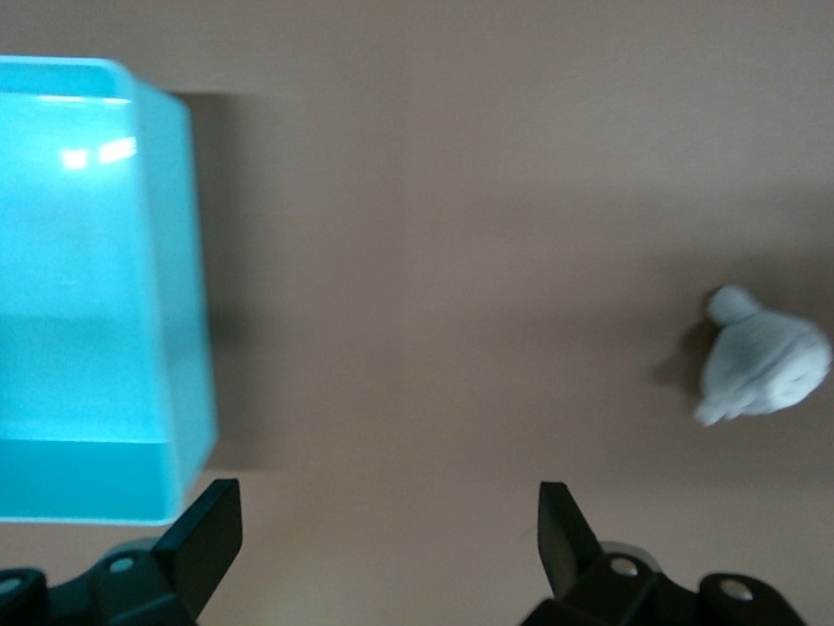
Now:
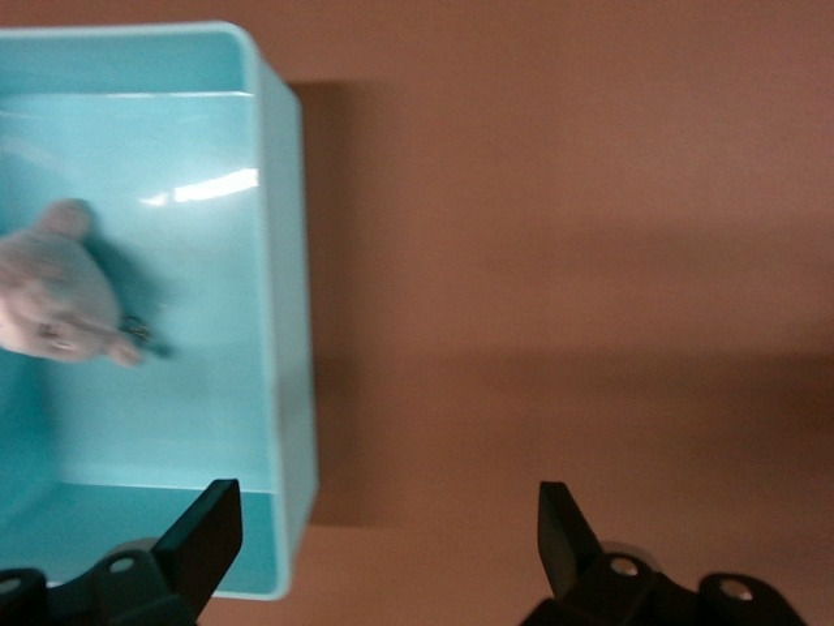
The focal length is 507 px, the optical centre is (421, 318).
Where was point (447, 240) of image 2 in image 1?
[320, 230]
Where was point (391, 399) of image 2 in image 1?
[277, 363]
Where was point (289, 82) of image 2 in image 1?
[179, 90]
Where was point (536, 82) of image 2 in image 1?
[390, 99]
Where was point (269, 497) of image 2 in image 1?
[175, 447]
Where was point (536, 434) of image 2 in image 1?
[399, 393]
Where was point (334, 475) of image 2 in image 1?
[231, 427]
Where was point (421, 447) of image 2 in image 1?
[304, 404]
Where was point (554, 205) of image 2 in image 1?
[408, 203]
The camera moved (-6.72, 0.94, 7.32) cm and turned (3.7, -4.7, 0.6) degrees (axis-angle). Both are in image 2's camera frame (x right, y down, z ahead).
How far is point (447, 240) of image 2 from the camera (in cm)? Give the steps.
In image 1: (320, 230)
Lens distortion: small
Without the rotation = (320, 230) rotated by (-3.7, 4.7, -0.6) degrees = (363, 265)
Disparity in x = 363 - 447 = -84 px
Pixels from centre = 363 - 421 = -58 px
Depth = (focal length × move right - pixels from centre × move ahead) / disparity = (507 × (-6.72) - (-58) × 7.32) / (-84) = (-3407.04 - (-424.56)) / (-84) = -2982.48 / (-84) = 35.5 cm
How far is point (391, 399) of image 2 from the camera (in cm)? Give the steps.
In image 1: (277, 363)
Lens distortion: small
Without the rotation = (277, 363) rotated by (-3.7, 4.7, -0.6) degrees = (321, 396)
Disparity in x = 321 - 391 = -70 px
Pixels from centre = 321 - 421 = -100 px
Depth = (focal length × move right - pixels from centre × move ahead) / disparity = (507 × (-6.72) - (-100) × 7.32) / (-70) = (-3407.04 - (-732)) / (-70) = -2675.04 / (-70) = 38.2 cm
